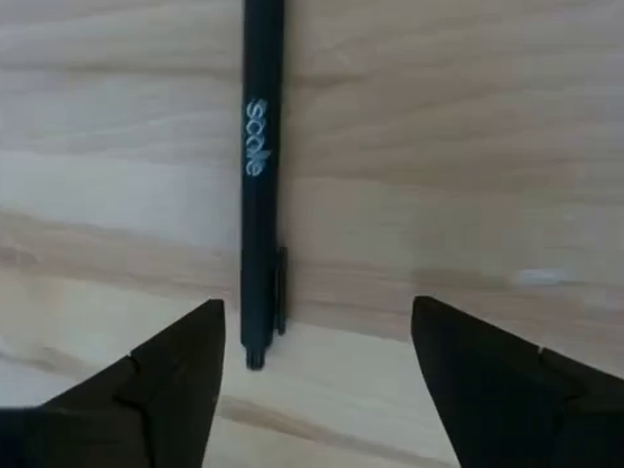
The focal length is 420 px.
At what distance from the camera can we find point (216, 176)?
0.406 ft

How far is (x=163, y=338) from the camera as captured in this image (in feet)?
0.257

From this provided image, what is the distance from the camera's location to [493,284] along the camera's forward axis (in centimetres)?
11.7

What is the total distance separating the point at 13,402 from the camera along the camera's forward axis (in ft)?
0.597

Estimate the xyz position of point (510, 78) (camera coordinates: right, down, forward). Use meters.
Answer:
(0.045, -0.036, 0.101)

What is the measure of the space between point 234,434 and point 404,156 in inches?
4.69

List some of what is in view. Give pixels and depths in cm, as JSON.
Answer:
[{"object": "black pen", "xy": [261, 170], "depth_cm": 11.5}]

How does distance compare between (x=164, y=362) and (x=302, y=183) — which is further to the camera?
(x=302, y=183)

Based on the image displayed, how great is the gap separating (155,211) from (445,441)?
11.9 cm

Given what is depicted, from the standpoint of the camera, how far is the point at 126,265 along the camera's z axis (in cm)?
14.2

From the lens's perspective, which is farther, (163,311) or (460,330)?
(163,311)

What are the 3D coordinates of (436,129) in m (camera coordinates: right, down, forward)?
(0.030, -0.026, 0.107)

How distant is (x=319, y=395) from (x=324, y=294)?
3.9 centimetres

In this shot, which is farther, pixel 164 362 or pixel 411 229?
pixel 411 229

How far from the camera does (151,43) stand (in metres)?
0.115

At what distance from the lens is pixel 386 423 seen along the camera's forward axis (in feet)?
0.458

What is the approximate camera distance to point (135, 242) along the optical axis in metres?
0.138
